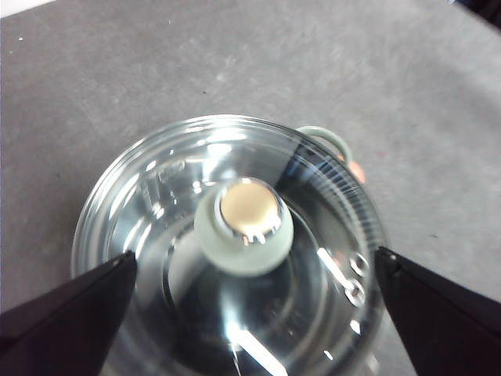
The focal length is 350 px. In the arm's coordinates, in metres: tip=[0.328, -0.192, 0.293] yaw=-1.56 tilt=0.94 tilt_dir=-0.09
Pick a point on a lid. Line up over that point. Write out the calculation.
Lid: at (253, 231)
Going straight down, the gripper lands at: (223, 354)
Offset right in the picture: about 0.009 m
Offset up in the picture: about 0.051 m
Picture right, in the arm's axes = (cos(yaw), sin(yaw)) = (cos(-1.56), sin(-1.56)) = (0.011, -1.000)
Picture up, in the arm's axes = (-sin(yaw), cos(yaw)) = (1.000, 0.011)
Move = offset right * picture right + offset up * picture up = 0.009 * (0.011, -1.000) + 0.051 * (1.000, 0.011) = (0.051, -0.008) m
New position = tip + move = (0.328, -0.192) + (0.051, -0.008) = (0.379, -0.200) m
Distance to move = sqrt(0.051^2 + (-0.008)^2) = 0.052 m
Lined up already (within 0.02 m)? 0.052 >= 0.02, so no
